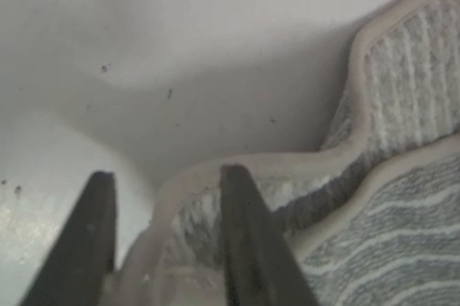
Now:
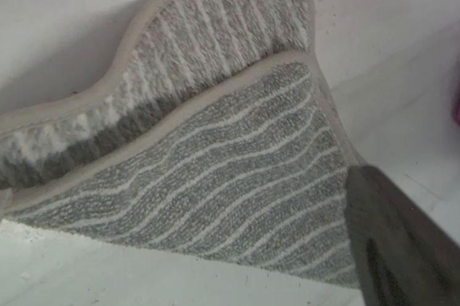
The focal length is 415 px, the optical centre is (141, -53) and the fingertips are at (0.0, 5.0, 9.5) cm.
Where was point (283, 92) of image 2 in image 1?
out of view
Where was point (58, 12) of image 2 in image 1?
[281, 12]
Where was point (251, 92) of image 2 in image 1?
[446, 172]
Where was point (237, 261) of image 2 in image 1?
out of view
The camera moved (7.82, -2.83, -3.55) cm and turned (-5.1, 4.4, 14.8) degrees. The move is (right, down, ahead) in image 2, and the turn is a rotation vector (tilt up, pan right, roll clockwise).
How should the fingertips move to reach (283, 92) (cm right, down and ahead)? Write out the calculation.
In image 1: out of view, so can't triangulate
Depth by eye ~ 26.8 cm
Right of the camera ~ 9.1 cm
Down from the camera ~ 8.8 cm
Offset = (right, down, depth) - fingertips = (9.1, 8.8, 26.8) - (0.0, 5.0, 9.5) = (9.1, 3.8, 17.3) cm
Is that point where the fingertips would close? no
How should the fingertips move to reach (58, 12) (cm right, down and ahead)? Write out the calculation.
In image 1: (281, 12)
Lens distortion: small
With the camera's turn undone = (281, 12) rotated by (5.1, -4.4, -14.8) degrees = (253, -59)
Parallax in x = 253 - 58 = 195 px
Pixels from centre = 253 - 141 = 112 px
Depth = (focal length * move right - pixels from centre * move ahead) / parallax = (415 * 7.82 - 112 * (-3.55)) / 195 = (3245.3 - (-397.6)) / 195 = 3642.9 / 195 = 18.7 cm
Right of the camera ~ -3.8 cm
Down from the camera ~ 2.7 cm
Offset = (right, down, depth) - fingertips = (-3.8, 2.7, 18.7) - (0.0, 5.0, 9.5) = (-3.8, -2.3, 9.2) cm
Is that point where the fingertips would close? no
